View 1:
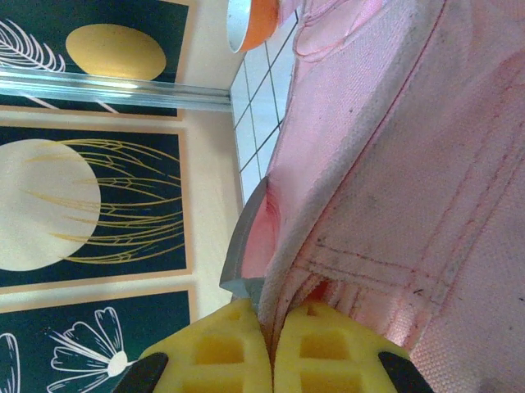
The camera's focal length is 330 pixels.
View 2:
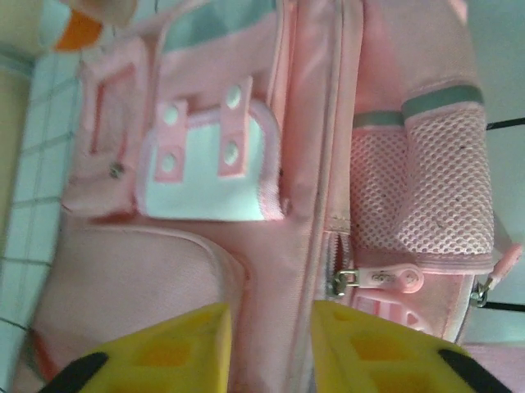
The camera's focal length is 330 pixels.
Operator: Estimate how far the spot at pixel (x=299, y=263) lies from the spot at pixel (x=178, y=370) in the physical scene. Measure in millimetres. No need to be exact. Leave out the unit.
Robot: 105
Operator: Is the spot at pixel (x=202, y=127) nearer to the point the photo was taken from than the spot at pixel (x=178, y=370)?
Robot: Nope.
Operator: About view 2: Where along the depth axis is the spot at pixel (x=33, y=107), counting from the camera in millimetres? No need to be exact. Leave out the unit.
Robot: 622
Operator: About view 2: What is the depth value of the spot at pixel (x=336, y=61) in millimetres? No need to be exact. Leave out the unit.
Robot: 173
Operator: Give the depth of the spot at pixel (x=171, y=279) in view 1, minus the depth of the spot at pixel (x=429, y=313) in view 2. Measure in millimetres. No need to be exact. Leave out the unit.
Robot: 507
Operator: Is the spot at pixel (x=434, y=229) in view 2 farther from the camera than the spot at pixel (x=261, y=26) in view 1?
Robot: Nope.
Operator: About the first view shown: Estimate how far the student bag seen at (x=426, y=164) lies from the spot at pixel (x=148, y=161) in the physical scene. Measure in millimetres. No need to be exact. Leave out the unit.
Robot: 687
